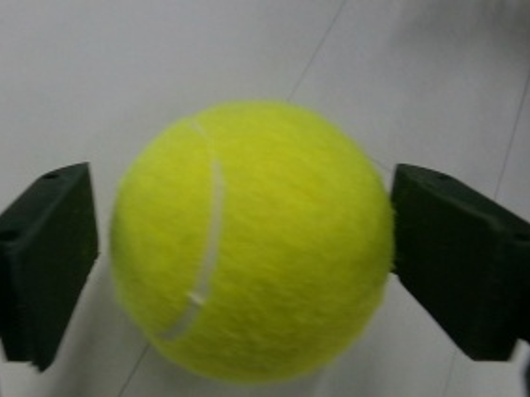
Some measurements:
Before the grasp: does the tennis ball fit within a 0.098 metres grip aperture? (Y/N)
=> Y
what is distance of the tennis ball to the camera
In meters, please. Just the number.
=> 0.077
